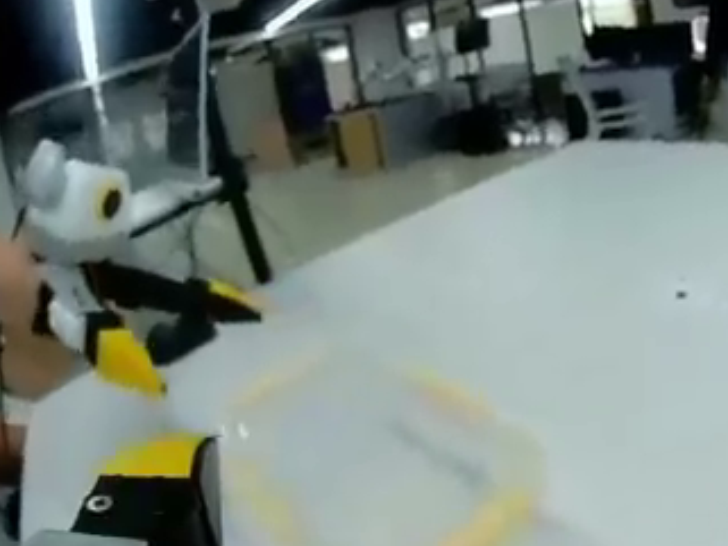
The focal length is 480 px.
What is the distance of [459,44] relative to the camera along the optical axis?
4.292 metres

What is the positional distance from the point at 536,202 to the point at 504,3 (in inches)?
193.82

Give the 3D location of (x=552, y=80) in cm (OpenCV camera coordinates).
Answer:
(183.0, -193.3, 425.3)

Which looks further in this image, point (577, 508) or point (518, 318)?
point (518, 318)

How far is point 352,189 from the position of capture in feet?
14.492

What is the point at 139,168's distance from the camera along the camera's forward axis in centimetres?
472.5

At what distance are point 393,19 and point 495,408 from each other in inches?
227.68

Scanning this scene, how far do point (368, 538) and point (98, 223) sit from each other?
266mm

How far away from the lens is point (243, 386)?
1.474 ft

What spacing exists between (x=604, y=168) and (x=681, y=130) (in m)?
3.256

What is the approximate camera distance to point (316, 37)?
5.178 meters

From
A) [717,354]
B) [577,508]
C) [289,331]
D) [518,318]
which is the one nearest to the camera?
[577,508]

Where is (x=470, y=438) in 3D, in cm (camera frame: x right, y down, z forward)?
(6.7, 11.3, 30.6)

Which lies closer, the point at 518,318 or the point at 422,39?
the point at 518,318

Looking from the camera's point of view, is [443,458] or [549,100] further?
[549,100]

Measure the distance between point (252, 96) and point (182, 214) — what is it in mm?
5042

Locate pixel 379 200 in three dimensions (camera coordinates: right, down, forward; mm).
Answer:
(123, -577, 3824)

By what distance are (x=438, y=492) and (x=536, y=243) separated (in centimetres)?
37.9

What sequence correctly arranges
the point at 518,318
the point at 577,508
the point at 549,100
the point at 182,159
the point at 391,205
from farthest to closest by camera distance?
the point at 549,100 → the point at 391,205 → the point at 182,159 → the point at 518,318 → the point at 577,508

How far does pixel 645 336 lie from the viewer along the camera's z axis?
1.091ft

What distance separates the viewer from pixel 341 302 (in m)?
0.564

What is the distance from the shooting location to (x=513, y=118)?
14.913 feet

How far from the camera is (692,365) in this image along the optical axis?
0.280 metres
